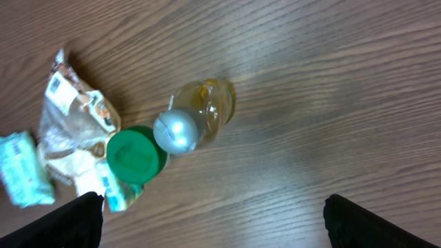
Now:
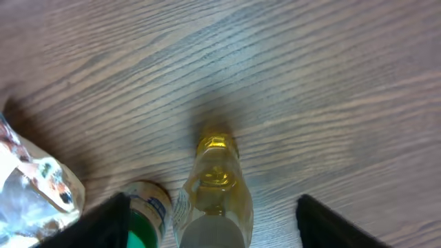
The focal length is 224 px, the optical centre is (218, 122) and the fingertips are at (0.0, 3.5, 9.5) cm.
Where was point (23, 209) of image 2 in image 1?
[81, 128]
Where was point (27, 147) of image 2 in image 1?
[82, 84]
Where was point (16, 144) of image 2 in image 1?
[75, 81]
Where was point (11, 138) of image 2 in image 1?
[72, 77]
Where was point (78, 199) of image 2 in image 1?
[115, 123]
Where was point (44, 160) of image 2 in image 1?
[93, 92]
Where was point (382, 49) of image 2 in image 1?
[370, 3]
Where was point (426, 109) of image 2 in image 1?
[412, 60]
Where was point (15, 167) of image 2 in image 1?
[75, 97]
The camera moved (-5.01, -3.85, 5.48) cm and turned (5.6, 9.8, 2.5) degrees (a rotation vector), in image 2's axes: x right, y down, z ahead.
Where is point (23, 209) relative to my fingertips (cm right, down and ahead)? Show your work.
Match in image 1: (81, 128)
Lens distortion: small
With the camera's turn undone = (81, 128) rotated by (-5.6, -9.8, -2.5) degrees = (21, 160)
Shift in y = 160 − 209 = -49 px
Pixels from centre = 160 − 122 = 38 px
Depth = (focal length × move down − pixels from centre × move ahead) / shift = (224 × (-3.85) − 38 × 5.48) / (-49) = (-862.4 − 208.24) / (-49) = -1070.64 / (-49) = 21.8 cm
Right of the camera ≈ -19.2 cm
Down from the camera ≈ 8.5 cm
From the fingertips = (right, down, depth) − fingertips = (-19.2, 8.5, 21.8) − (0.0, 3.5, 9.5) = (-19.2, 5.0, 12.3) cm
If I closed now, would that point be between the fingertips? no
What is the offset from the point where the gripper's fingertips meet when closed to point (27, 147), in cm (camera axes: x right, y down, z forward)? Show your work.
Match in image 1: (82, 84)
Lens distortion: small
With the camera's turn undone = (82, 84) rotated by (-5.6, -9.8, -2.5) degrees = (24, 110)
Shift in y = 110 − 147 = -37 px
Pixels from centre = 110 − 122 = -12 px
Depth = (focal length × move down − pixels from centre × move ahead) / shift = (224 × (-3.85) − (-12) × 5.48) / (-37) = (-862.4 − (-65.76)) / (-37) = -796.64 / (-37) = 21.5 cm
Right of the camera ≈ -18.5 cm
Down from the camera ≈ 2.3 cm
From the fingertips = (right, down, depth) − fingertips = (-18.5, 2.3, 21.5) − (0.0, 3.5, 9.5) = (-18.5, -1.2, 12.0) cm
If I closed now, would that point be between the fingertips? no
